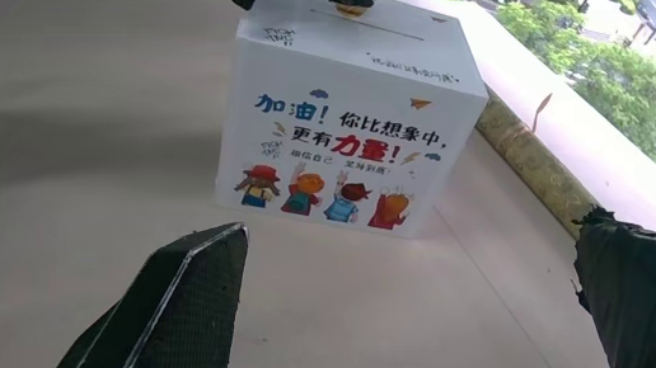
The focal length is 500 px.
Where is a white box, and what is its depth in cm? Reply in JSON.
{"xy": [354, 112], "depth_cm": 35.3}
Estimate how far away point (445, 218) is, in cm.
45.2
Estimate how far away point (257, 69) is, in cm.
32.9
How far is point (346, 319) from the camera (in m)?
0.34
